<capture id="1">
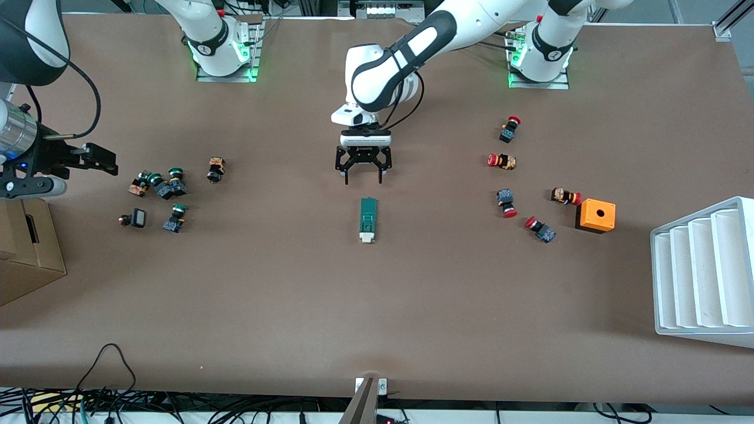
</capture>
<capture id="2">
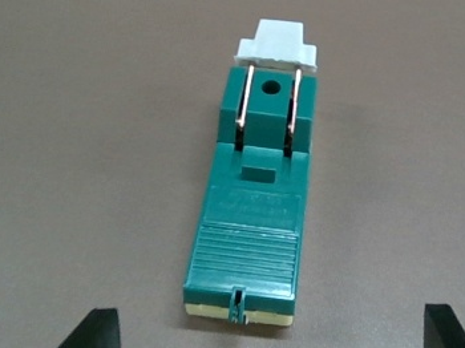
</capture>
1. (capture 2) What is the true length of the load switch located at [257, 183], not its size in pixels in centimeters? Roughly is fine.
14 cm.
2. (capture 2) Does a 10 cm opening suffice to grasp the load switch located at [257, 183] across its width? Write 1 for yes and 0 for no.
1
